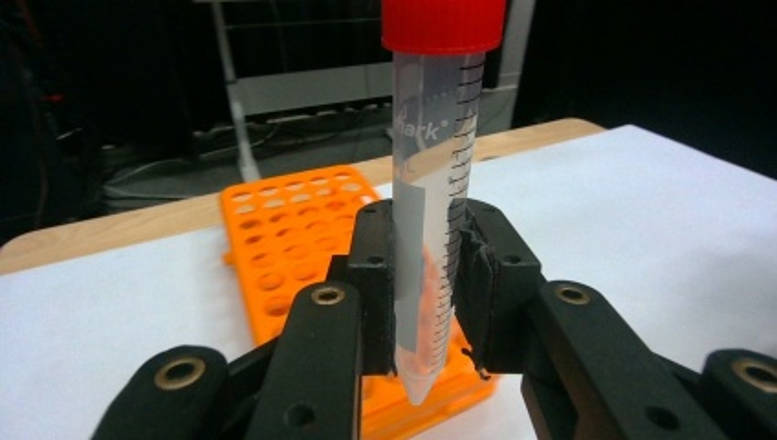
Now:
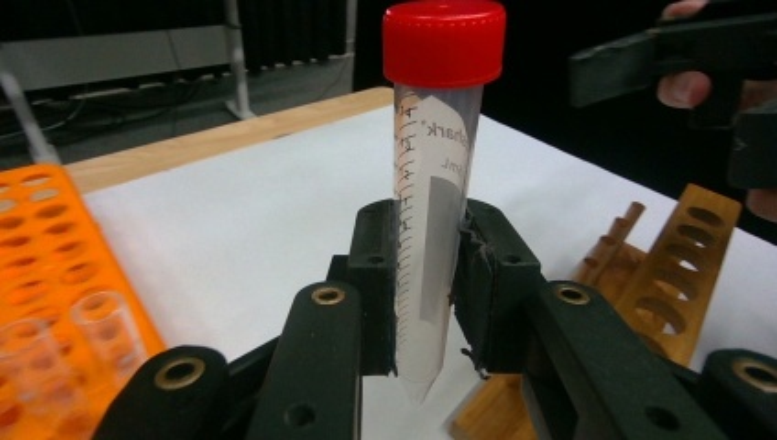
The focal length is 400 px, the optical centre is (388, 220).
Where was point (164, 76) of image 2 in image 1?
[337, 105]
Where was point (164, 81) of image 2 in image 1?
[336, 110]
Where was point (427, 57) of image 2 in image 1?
moved
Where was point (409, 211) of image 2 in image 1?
moved
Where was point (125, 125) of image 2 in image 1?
[305, 145]
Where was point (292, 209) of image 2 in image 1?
[517, 221]
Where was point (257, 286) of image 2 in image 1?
hidden
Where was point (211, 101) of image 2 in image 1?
[373, 128]
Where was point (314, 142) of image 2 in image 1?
[522, 164]
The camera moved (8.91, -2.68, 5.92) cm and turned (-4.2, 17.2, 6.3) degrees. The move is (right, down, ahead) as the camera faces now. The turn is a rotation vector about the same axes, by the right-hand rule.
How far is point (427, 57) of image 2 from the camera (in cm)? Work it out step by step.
In image 1: it moved, so can't triangulate
Depth ≈ 6.3 cm
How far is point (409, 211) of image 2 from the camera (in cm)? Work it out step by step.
In image 1: it moved, so can't triangulate
Depth ≈ 7.9 cm
